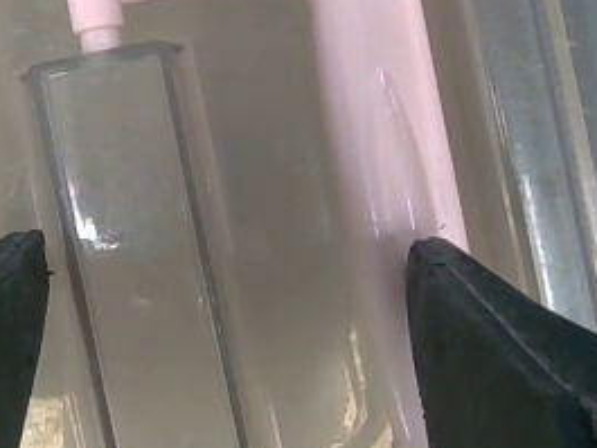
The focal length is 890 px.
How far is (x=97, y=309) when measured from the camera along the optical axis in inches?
5.11

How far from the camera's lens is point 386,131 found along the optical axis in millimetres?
136

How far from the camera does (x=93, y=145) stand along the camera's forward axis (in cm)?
12.9

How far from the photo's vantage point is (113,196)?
0.130m

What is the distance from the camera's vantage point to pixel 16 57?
0.508 ft

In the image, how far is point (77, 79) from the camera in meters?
0.128

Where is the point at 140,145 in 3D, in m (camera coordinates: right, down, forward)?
(-0.024, -0.012, 0.131)

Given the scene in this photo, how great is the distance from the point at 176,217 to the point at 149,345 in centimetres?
1.9

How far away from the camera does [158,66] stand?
5.12 inches

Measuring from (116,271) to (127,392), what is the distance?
18 mm

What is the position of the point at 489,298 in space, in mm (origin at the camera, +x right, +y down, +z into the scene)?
(24, 9, 115)

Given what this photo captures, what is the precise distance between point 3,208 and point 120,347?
44 mm

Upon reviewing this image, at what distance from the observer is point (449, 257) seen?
0.443 feet

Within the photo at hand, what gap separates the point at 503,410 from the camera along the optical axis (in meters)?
0.101

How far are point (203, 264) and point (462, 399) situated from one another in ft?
0.136

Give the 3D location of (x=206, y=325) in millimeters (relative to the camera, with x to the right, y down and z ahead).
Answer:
(-14, 15, 131)
